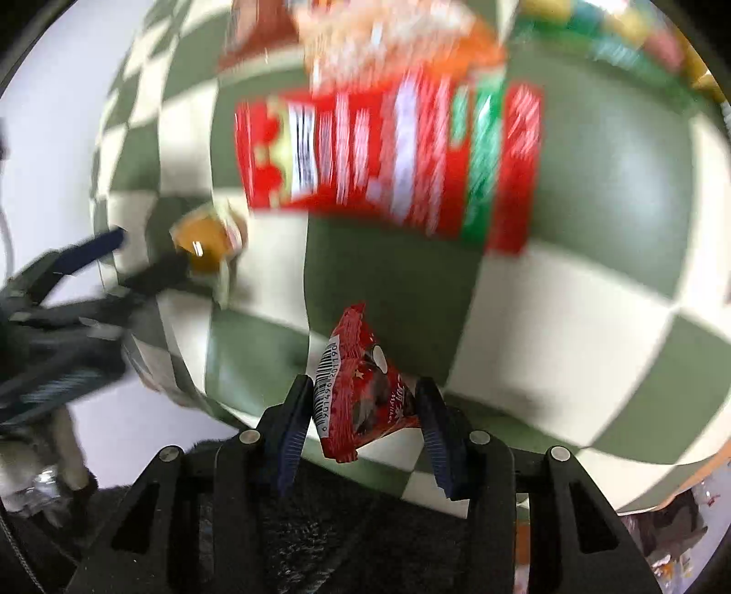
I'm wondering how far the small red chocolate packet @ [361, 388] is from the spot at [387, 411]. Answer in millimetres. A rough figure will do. 16 millimetres
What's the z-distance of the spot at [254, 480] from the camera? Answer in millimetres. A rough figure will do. 62 millimetres
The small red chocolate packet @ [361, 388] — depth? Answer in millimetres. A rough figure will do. 100 millimetres
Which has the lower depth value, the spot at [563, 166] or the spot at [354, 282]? the spot at [563, 166]
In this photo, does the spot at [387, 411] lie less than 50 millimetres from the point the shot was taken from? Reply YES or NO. NO
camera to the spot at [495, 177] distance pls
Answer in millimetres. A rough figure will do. 90 millimetres
